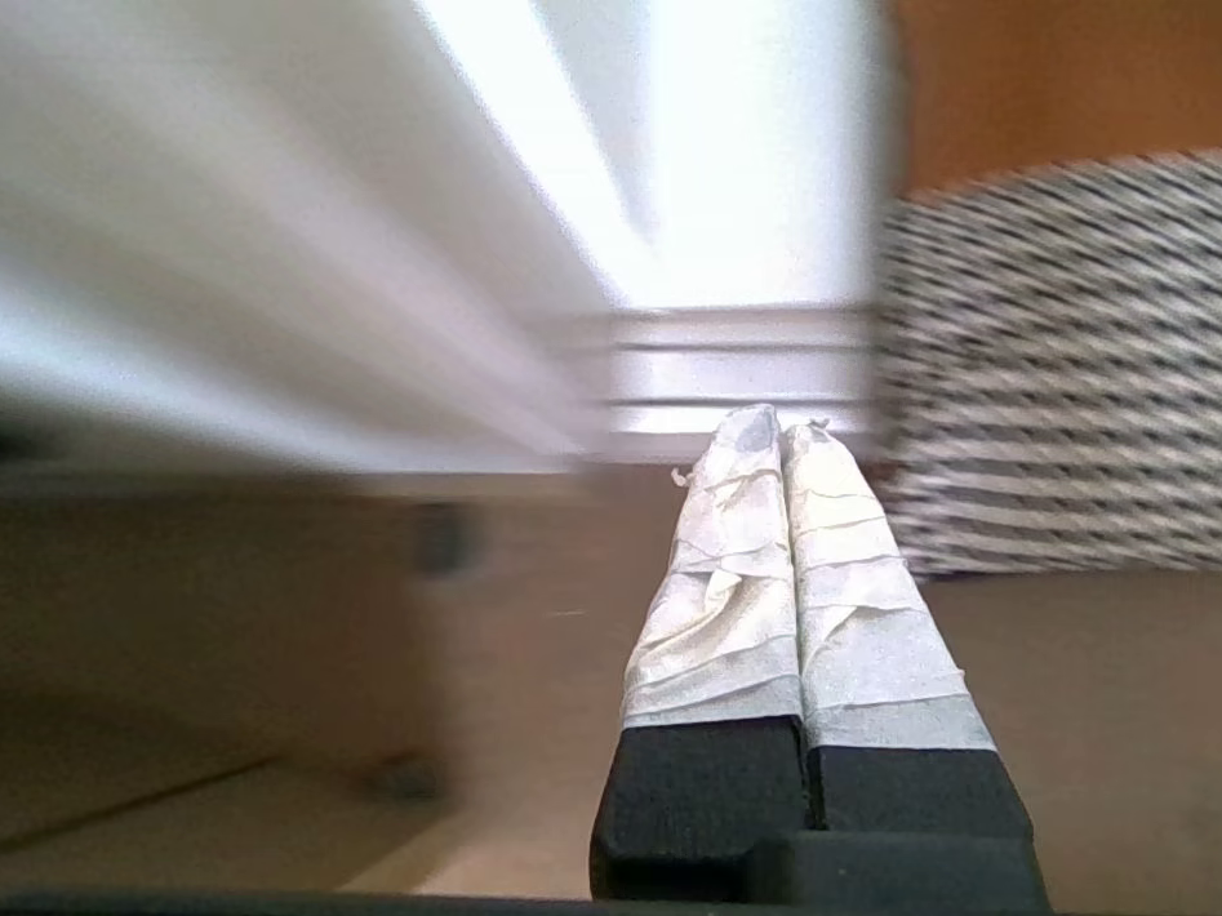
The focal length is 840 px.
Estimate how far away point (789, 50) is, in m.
0.599
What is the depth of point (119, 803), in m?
0.591
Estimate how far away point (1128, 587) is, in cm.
62.1
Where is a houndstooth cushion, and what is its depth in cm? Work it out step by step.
Position in the image: (1199, 337)
Endpoints: (1198, 156), (1198, 567)
Apparent span = 567 - 156 = 411 px
True span ≈ 23.3 cm
Distance = focal length × true span / apparent span = 840 × 23.3 / 411 = 47.6 cm
